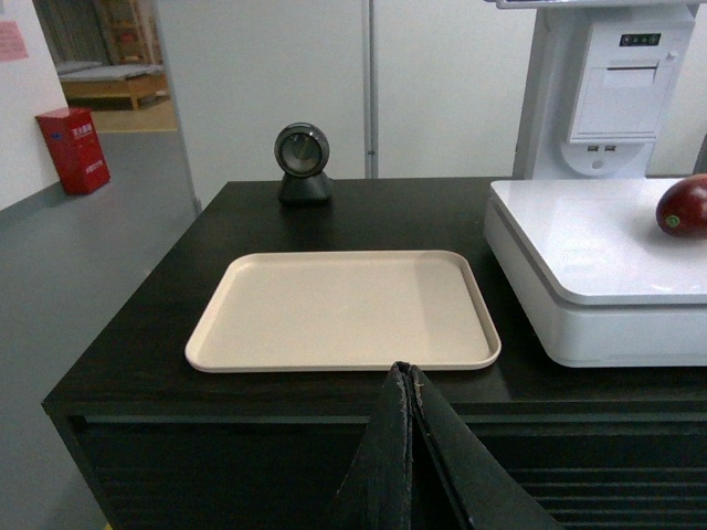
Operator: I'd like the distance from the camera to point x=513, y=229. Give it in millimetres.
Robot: 490
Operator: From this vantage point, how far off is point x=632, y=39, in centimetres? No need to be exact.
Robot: 54
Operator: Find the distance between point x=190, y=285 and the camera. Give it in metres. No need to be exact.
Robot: 0.56
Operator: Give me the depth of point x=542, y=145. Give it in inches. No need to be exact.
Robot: 25
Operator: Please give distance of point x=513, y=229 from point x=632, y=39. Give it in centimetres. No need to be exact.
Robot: 30
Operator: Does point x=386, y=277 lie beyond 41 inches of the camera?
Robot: Nope.
